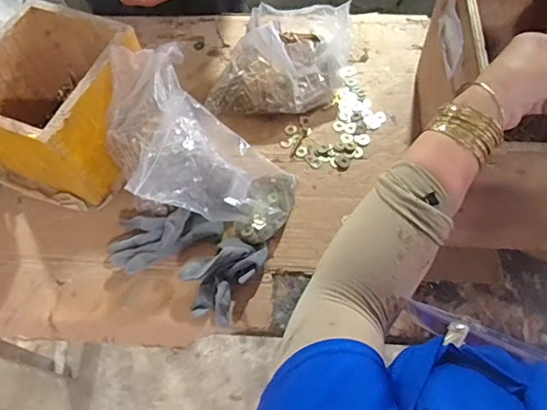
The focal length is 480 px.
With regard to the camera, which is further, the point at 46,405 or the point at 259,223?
the point at 46,405

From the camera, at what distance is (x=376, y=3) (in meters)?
2.175

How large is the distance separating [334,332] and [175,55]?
1.836 ft

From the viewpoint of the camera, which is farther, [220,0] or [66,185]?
[220,0]

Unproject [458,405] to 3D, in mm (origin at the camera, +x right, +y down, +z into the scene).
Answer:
(98, 106, 255)

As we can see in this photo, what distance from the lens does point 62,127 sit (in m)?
0.610

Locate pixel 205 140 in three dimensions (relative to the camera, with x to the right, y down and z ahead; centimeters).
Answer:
(-9.7, -9.2, 68.6)

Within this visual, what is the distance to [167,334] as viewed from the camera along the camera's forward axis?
2.182 ft

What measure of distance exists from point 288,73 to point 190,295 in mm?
382

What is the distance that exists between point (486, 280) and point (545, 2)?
0.391 meters

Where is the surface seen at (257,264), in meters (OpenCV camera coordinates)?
(-0.022, 0.081, 0.663)

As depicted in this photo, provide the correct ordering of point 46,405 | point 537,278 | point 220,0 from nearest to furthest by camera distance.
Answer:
point 537,278 < point 220,0 < point 46,405

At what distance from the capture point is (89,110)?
647 mm

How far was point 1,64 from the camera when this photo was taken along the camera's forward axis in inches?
27.26

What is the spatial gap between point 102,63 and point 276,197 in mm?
302

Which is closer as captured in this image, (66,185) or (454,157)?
(454,157)

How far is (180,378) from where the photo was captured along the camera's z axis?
1427 mm

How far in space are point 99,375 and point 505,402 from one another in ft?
4.641

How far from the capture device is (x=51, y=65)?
0.784m

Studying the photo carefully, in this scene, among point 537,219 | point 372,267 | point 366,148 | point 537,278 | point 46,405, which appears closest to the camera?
point 372,267

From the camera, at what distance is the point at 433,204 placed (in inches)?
14.65

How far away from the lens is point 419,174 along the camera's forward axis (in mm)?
375
